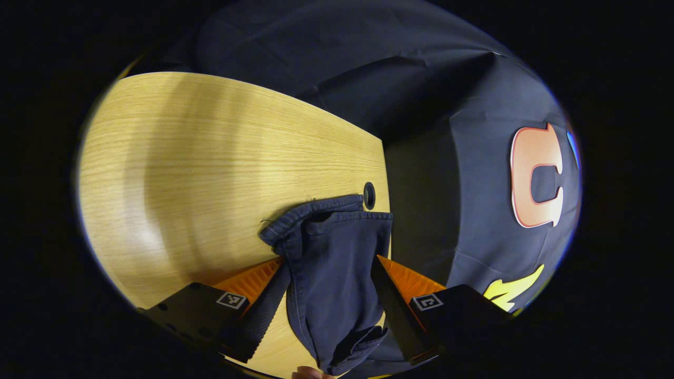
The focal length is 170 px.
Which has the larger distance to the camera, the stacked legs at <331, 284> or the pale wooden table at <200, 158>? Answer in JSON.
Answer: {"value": "stacked legs"}
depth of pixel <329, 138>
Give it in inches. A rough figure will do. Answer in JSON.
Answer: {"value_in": 9}
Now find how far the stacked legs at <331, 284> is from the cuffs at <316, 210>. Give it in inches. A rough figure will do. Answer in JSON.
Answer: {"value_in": 4}
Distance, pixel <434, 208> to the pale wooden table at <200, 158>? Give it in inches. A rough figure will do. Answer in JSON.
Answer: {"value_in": 16}
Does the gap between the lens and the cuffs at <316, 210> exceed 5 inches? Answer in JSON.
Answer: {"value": true}
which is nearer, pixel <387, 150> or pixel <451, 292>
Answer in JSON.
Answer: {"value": "pixel <451, 292>"}
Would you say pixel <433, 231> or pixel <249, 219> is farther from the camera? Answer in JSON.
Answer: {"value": "pixel <433, 231>"}
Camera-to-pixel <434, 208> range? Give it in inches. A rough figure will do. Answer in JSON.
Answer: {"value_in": 13}
